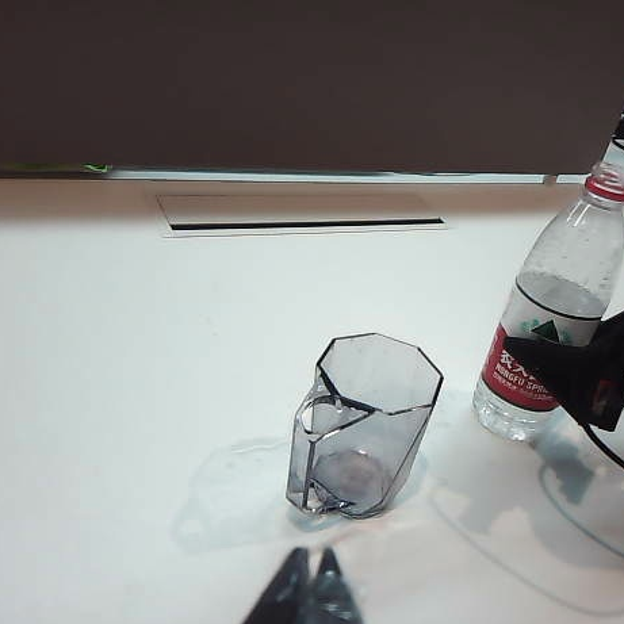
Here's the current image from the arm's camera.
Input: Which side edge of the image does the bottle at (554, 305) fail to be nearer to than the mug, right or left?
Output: left
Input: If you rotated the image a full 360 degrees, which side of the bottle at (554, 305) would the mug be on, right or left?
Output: left
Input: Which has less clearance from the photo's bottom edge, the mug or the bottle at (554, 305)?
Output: the mug
